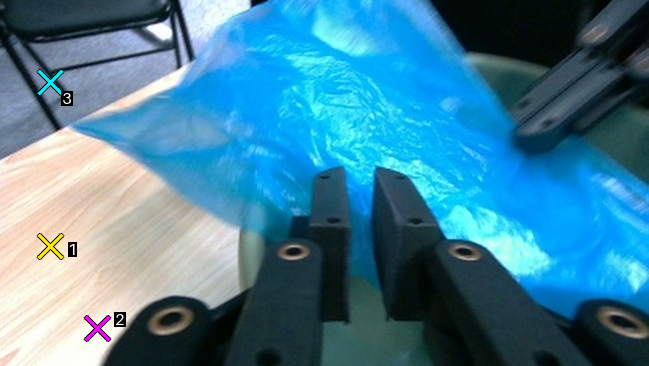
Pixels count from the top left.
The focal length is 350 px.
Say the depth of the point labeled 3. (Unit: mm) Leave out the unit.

1301

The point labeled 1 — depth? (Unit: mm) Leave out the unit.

306

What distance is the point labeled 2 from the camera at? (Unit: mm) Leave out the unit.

269

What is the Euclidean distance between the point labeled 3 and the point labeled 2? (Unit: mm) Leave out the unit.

1427

